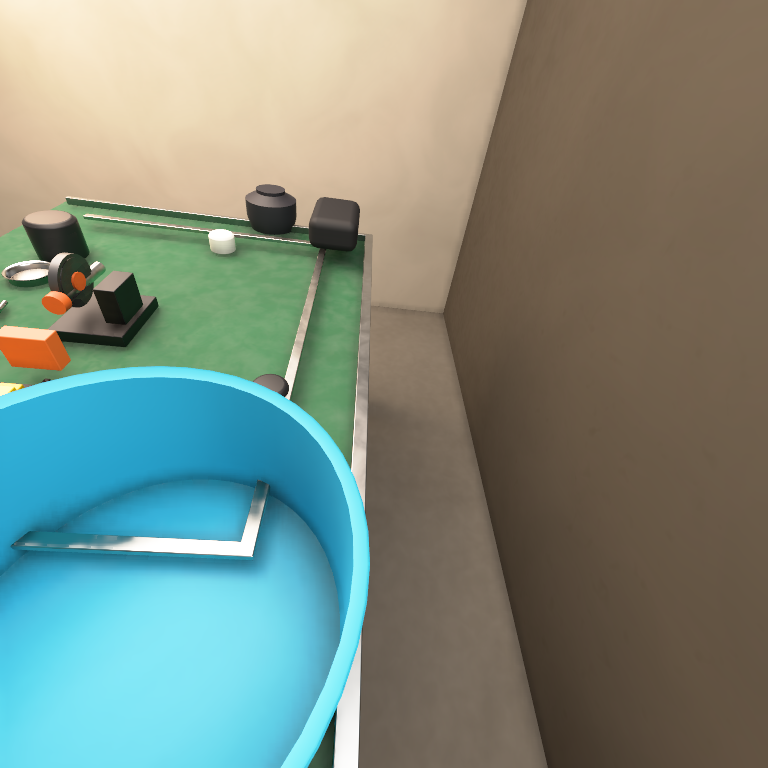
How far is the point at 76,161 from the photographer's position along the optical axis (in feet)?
6.12

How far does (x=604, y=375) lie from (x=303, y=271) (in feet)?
2.70

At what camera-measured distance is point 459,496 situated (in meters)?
1.48

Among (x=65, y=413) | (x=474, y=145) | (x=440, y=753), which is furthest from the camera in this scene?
(x=474, y=145)

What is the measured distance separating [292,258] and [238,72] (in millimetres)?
1110

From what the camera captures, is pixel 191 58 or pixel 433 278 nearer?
pixel 191 58

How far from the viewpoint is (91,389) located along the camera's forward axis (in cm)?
43.0

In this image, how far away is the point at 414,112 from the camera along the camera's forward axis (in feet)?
5.75

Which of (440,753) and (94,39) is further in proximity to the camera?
(94,39)

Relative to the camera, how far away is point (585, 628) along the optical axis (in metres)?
0.85

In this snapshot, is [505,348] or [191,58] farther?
[191,58]

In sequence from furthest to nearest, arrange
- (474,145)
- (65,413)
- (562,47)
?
(474,145)
(562,47)
(65,413)

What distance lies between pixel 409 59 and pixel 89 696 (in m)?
2.12

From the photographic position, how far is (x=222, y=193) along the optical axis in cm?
197.0

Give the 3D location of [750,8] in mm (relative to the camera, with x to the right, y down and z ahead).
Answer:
(563, -577, 598)

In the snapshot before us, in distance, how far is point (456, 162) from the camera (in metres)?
1.89

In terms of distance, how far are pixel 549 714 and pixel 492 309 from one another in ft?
4.21

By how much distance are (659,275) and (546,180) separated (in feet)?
2.14

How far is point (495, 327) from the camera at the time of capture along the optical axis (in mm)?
1539

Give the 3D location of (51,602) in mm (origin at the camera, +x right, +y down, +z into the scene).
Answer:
(-380, 249, 445)

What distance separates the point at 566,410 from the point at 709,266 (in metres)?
0.45

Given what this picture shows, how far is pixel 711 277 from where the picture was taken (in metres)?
0.62

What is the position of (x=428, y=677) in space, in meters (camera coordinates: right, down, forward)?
(0.119, 0.786, 1.043)
